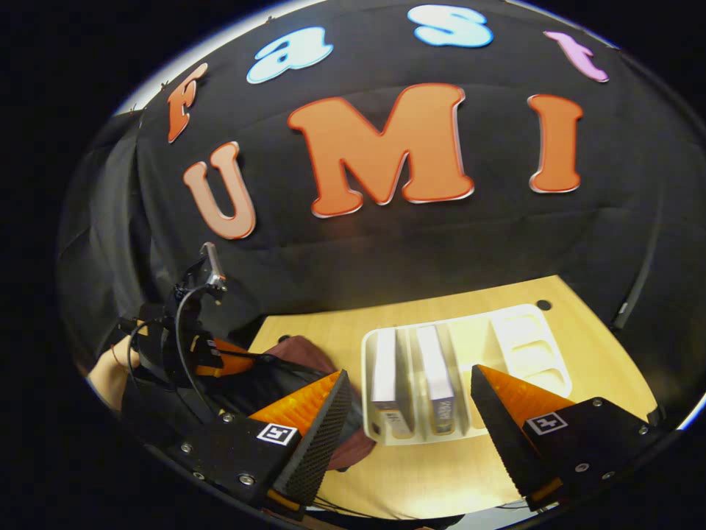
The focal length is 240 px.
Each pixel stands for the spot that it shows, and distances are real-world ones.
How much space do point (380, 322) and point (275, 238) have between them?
40.6 centimetres

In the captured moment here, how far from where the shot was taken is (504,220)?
473mm

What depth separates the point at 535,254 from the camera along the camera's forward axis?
1.720 ft

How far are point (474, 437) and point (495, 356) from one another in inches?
8.06

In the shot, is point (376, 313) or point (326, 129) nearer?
point (326, 129)

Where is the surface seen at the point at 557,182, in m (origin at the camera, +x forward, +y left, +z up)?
(0.363, -0.466, 0.233)

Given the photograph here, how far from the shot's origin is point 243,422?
0.070 meters

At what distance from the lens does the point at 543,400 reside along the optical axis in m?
0.065

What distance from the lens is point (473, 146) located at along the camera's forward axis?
0.368m

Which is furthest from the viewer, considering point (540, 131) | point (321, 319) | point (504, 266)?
point (321, 319)

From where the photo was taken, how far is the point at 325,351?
630 millimetres

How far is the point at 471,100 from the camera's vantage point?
0.987 feet

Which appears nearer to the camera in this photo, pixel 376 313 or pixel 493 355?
pixel 493 355

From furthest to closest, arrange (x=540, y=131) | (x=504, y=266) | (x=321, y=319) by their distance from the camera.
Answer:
(x=321, y=319), (x=504, y=266), (x=540, y=131)

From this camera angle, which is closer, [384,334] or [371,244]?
[384,334]

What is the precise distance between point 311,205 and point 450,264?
40.2 cm

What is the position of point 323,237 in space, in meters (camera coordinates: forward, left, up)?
(0.590, 0.075, 0.079)

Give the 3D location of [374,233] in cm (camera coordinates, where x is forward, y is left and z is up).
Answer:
(56.3, -5.1, 8.6)

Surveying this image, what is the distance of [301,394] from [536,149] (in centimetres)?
59.4

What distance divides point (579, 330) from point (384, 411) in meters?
0.574

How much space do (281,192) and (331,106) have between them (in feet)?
0.813

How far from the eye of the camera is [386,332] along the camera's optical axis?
1.162 ft

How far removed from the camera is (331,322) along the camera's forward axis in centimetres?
73.9
